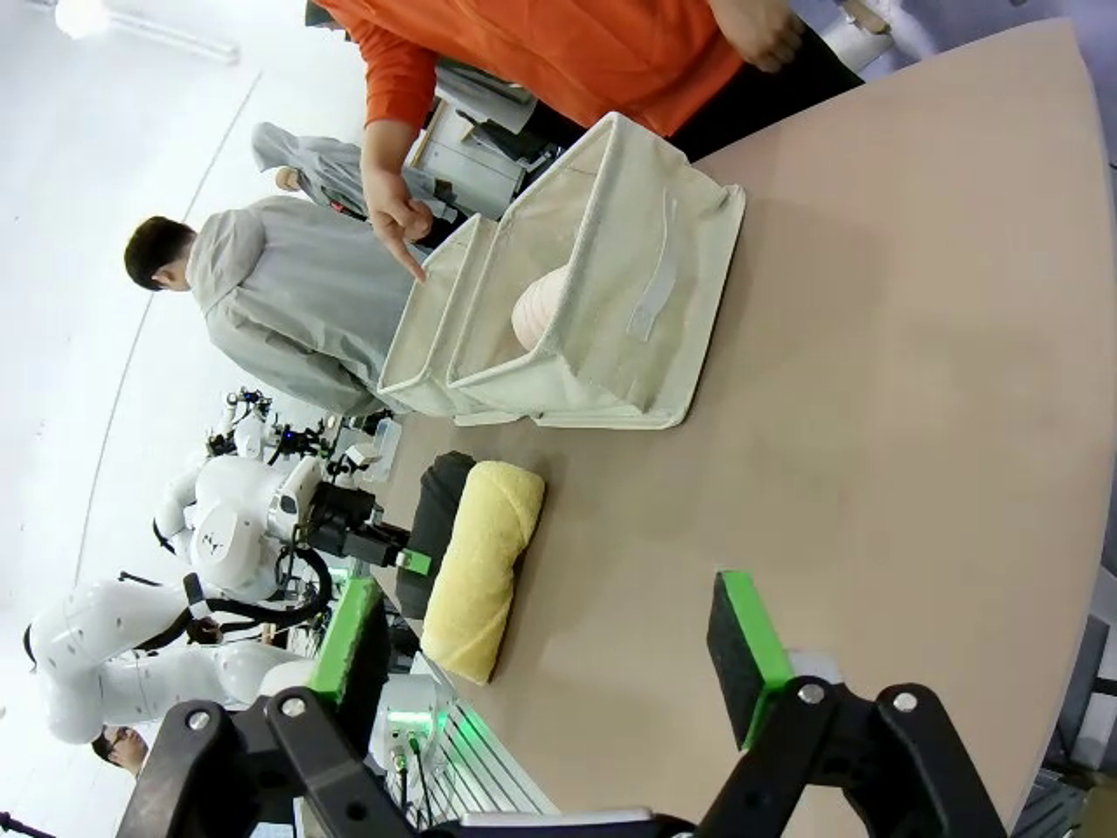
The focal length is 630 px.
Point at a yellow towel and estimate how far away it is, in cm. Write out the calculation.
Location: (501, 498)
Opposite edges: (450, 671), (511, 465)
Size in pixels = √((511 − 450)² + (671 − 465)²) = 215 px
Real size ≈ 21.2 cm
Distance from the camera = focal length × real size ÷ size in pixels = 630 × 21.2 ÷ 215 = 62.1 cm
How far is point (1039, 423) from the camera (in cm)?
23.2
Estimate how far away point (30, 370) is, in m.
3.692
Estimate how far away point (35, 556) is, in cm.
374.5
